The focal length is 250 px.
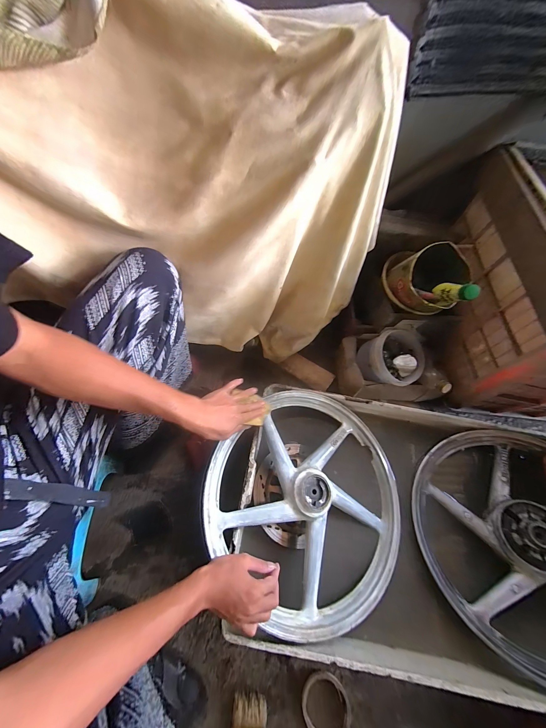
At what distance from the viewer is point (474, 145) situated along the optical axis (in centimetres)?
66.1

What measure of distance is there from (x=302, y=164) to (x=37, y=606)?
0.70 meters

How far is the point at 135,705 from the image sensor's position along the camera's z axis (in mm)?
331

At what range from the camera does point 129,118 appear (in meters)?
0.38

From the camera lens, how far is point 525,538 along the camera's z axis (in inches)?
19.79

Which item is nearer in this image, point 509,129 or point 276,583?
point 276,583

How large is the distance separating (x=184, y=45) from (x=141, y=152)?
0.14 meters

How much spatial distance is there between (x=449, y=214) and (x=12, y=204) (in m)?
1.03

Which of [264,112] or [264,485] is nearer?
[264,112]

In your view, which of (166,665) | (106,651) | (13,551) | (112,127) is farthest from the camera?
(166,665)

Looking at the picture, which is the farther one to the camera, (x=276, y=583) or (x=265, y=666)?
(x=265, y=666)

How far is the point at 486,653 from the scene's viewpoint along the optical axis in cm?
47.0

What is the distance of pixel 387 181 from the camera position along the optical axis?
0.49 meters

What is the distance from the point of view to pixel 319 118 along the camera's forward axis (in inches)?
14.27

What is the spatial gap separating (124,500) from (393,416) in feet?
2.33

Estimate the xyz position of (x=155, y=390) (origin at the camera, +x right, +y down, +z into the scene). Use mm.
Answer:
(-179, 40, 383)

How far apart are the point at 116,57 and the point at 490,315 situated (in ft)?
2.96

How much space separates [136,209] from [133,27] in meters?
0.21

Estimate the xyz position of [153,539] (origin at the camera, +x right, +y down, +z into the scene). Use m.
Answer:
(-0.275, 0.403, 0.575)

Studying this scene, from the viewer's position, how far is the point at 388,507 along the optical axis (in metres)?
0.58

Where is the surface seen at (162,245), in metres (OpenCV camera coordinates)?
(-0.206, -0.219, 0.465)

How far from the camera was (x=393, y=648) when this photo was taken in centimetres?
46.8

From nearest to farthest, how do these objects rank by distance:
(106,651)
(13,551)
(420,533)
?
(106,651)
(13,551)
(420,533)
